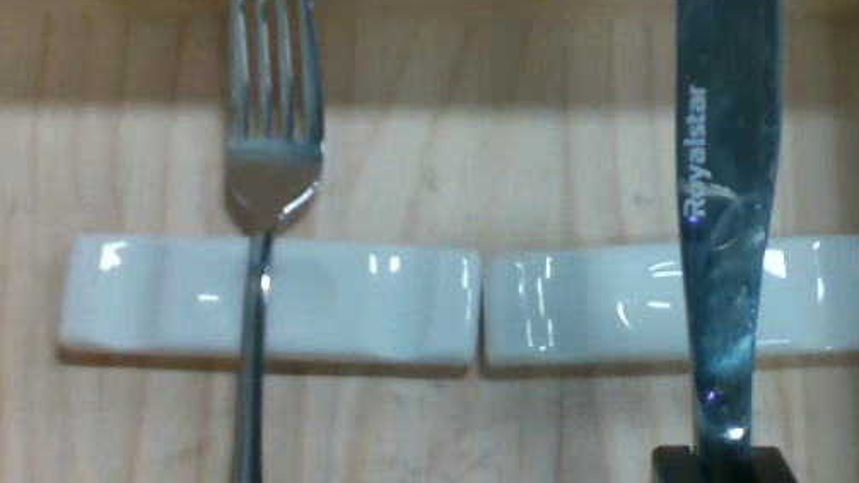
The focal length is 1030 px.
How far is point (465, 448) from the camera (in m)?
0.287
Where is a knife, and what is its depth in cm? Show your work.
Position in the image: (724, 166)
Edges: (678, 192), (772, 192)
Size in the image = 772 - 678 = 94 px
True size: about 1.6 cm
Distance from the camera = focal length * true size / size in the image = 1030 * 1.6 / 94 = 17.5 cm
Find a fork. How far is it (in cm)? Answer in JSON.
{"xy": [265, 251], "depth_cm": 28.8}
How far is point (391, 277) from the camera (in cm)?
28.8
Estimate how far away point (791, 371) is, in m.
0.292
